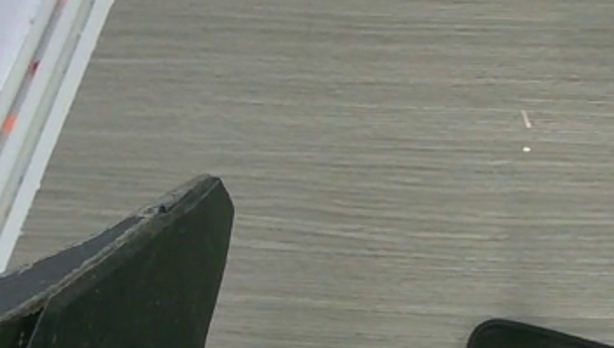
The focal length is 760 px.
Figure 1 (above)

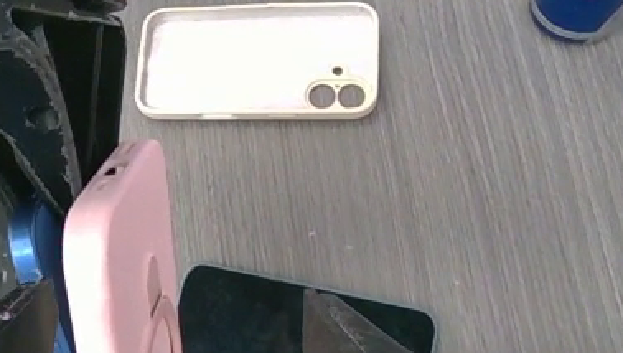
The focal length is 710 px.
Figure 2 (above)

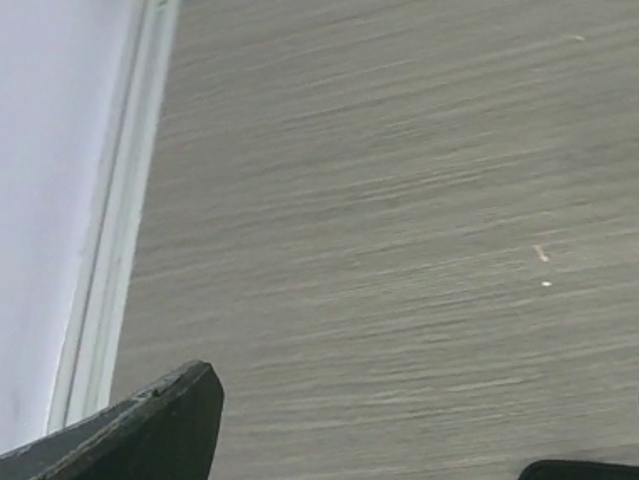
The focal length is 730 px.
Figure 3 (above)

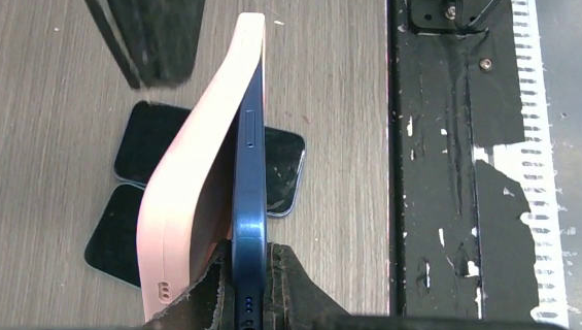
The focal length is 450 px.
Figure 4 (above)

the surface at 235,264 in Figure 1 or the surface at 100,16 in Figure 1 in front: The surface at 235,264 in Figure 1.
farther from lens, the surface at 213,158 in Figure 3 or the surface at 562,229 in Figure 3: The surface at 213,158 in Figure 3.
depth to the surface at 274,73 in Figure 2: 0.458 meters.
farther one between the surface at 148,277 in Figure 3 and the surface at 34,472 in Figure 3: The surface at 148,277 in Figure 3.
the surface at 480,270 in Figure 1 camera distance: 0.344 meters.
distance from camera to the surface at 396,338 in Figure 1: 0.339 meters.
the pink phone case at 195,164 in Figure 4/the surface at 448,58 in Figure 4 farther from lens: The surface at 448,58 in Figure 4.
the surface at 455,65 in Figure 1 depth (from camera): 0.398 meters.
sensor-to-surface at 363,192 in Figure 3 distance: 0.422 meters.
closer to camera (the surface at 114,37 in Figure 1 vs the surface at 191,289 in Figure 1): The surface at 191,289 in Figure 1.
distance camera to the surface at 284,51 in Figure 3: 0.511 meters.
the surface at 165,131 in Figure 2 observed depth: 0.453 meters.
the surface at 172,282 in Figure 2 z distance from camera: 0.221 meters.
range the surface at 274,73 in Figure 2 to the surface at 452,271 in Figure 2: 0.162 meters.
